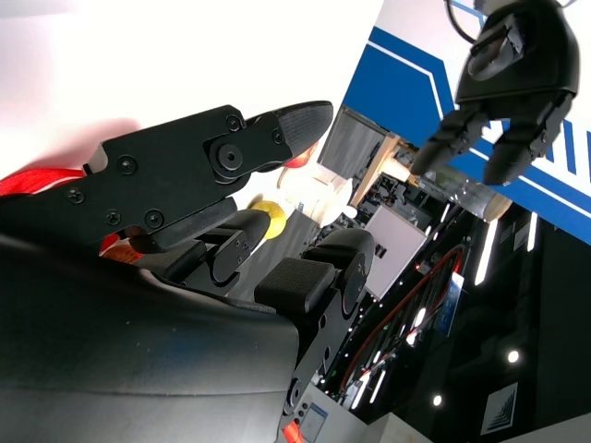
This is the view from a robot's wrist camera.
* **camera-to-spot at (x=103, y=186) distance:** 6.6 cm.
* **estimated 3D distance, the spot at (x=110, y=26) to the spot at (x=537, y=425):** 292.4 cm.
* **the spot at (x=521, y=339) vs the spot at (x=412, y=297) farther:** The spot at (x=412, y=297).
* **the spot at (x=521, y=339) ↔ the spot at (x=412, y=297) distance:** 202.1 cm.
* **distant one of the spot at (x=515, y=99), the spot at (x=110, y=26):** The spot at (x=515, y=99).
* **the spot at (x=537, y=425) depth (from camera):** 223.8 cm.
